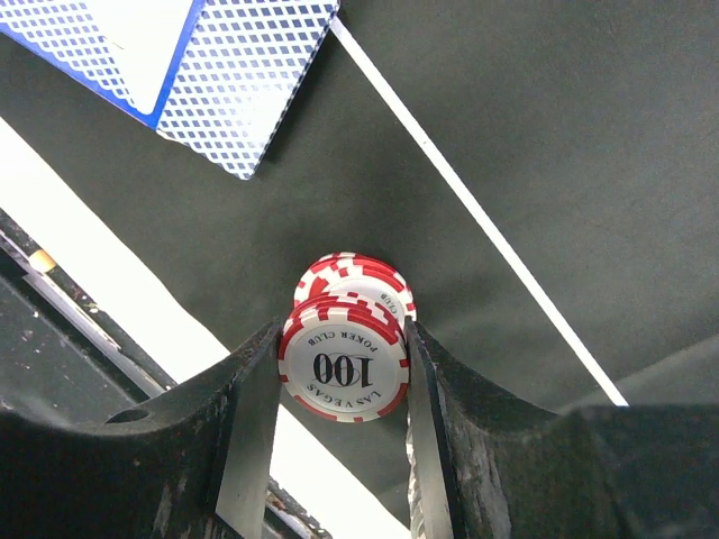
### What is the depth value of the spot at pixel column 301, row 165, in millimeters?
160

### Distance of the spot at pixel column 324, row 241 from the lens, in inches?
6.7

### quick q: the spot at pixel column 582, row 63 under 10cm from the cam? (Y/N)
N

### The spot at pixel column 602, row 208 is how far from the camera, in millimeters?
150

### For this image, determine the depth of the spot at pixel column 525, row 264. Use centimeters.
16.2

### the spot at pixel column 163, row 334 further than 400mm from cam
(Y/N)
N

